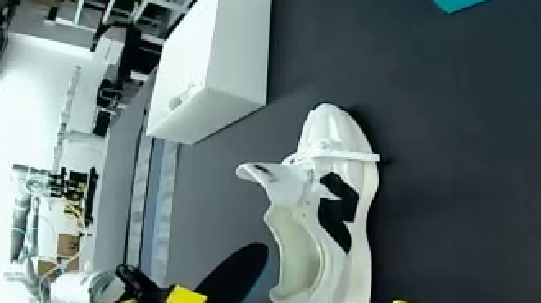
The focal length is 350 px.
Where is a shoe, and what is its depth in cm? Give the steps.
Position in the image: (320, 192)
Edges: (267, 225), (375, 195)
Span in the image = sqrt((375 - 267)**2 + (225 - 195)**2) = 112 px
Physical span ~ 14.3 cm
Depth = focal length * physical span / span in the image = 350 * 14.3 / 112 = 44.7 cm
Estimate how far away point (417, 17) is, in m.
0.410
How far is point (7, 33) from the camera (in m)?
3.599
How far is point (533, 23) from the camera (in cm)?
26.9
